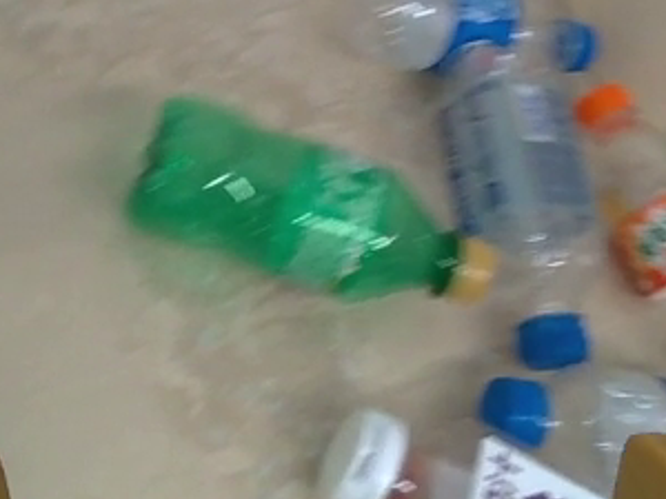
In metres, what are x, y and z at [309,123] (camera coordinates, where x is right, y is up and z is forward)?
(-0.012, 0.065, 0.440)

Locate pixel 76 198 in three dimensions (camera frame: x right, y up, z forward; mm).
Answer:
(-111, 22, 371)

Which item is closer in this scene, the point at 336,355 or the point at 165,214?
the point at 165,214

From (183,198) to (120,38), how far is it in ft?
0.385

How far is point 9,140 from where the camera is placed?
1.212ft

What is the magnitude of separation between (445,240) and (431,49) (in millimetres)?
115

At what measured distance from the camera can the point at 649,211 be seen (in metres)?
0.449

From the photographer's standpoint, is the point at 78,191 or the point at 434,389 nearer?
the point at 78,191

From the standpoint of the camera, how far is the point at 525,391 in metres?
0.379

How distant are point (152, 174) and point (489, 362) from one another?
18.6 centimetres

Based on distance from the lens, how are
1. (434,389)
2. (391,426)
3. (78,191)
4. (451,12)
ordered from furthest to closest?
(451,12), (434,389), (78,191), (391,426)

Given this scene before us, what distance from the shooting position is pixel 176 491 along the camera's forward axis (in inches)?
13.35

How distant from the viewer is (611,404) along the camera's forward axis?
1.262 ft

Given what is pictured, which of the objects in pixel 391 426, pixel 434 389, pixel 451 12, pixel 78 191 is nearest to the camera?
pixel 391 426

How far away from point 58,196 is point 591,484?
0.846ft

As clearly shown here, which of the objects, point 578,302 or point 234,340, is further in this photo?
point 578,302

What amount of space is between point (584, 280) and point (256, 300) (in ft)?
0.609

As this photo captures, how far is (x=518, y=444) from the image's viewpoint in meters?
0.376

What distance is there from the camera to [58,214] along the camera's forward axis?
1.198 feet

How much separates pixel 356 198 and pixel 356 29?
12.8 centimetres

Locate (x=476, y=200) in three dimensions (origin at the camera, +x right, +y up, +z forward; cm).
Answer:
(6.9, 2.4, 42.4)

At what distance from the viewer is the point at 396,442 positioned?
1.108 ft

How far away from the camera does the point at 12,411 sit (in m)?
0.326
